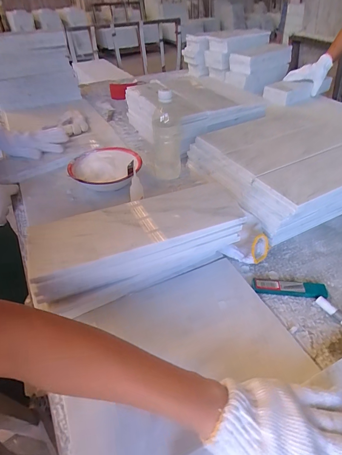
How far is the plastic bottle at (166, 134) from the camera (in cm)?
67.1
